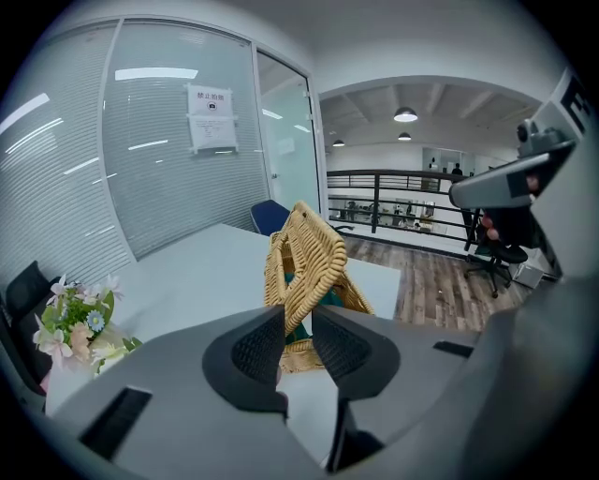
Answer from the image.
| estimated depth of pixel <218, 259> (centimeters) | 47.0 |
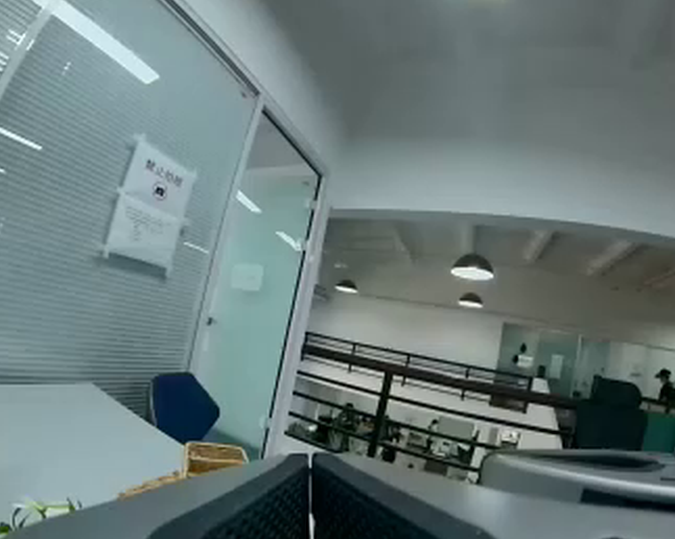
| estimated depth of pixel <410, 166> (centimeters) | 252.5 |
